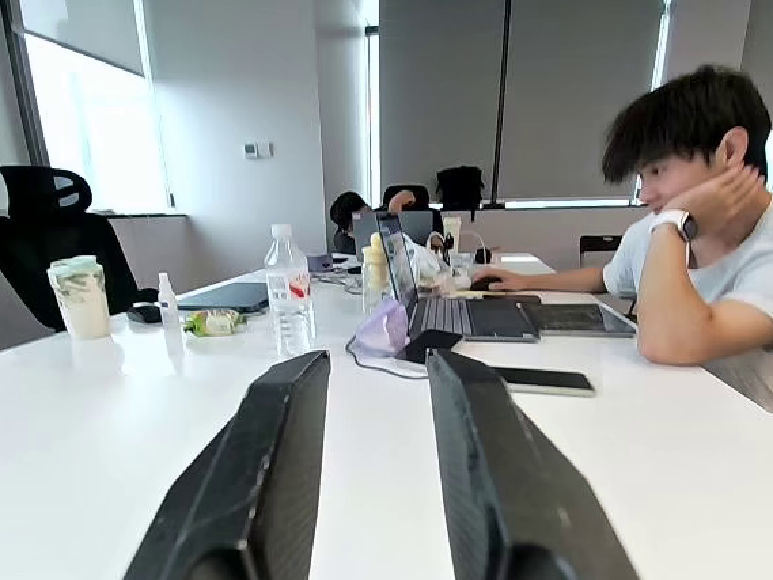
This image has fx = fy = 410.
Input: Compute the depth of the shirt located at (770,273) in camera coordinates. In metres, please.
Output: Around 0.613 metres
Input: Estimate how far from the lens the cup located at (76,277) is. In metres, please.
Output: Around 0.782 metres
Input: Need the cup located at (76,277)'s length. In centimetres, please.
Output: Around 15.4 centimetres
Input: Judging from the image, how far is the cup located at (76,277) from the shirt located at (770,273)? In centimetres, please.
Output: Around 117.3 centimetres
